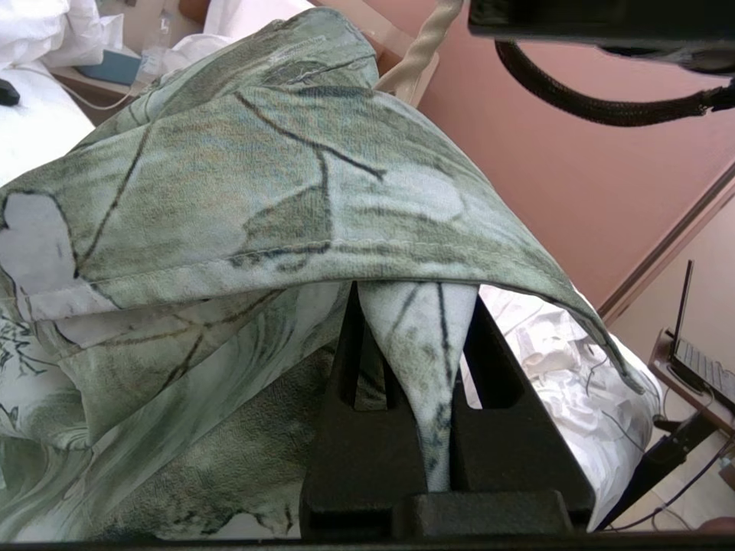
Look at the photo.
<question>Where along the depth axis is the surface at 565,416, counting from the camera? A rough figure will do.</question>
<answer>39 in.</answer>
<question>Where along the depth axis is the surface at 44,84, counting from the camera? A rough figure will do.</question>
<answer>38 in.</answer>
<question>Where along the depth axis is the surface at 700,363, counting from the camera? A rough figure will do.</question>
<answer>47 in.</answer>
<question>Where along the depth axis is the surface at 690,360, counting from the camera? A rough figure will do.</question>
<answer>45 in.</answer>
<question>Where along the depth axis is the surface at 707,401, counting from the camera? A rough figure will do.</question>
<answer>40 in.</answer>
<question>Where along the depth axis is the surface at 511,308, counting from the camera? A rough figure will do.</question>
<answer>43 in.</answer>
